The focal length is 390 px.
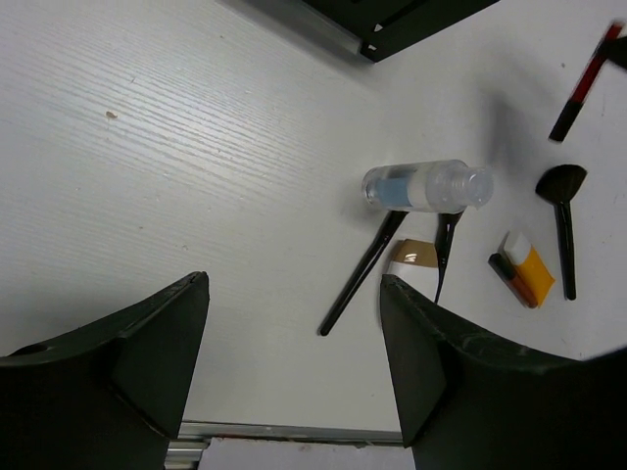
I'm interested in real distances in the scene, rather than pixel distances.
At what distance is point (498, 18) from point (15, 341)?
0.539 m

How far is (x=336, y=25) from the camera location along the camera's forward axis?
33.2 centimetres

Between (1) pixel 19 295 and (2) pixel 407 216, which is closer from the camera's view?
(1) pixel 19 295

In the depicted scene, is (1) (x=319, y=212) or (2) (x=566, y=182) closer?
(1) (x=319, y=212)

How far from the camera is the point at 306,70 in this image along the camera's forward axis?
12.75 inches

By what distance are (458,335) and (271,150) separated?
257mm

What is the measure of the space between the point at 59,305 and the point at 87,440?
225 mm

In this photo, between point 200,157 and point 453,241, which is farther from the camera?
point 453,241

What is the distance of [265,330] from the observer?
329 millimetres

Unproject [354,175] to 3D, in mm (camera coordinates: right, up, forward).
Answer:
(44, 58, 355)

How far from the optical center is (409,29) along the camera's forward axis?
290 mm

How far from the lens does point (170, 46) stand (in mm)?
274

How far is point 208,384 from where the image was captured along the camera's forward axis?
1.019 feet

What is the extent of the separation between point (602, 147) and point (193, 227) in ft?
1.891

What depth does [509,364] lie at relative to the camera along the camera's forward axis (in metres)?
0.063

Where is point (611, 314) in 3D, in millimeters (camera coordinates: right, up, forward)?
(481, -120, 598)

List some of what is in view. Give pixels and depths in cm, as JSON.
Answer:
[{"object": "white cap", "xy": [517, 247], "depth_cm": 44.5}]

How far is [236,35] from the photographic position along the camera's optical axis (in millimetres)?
295
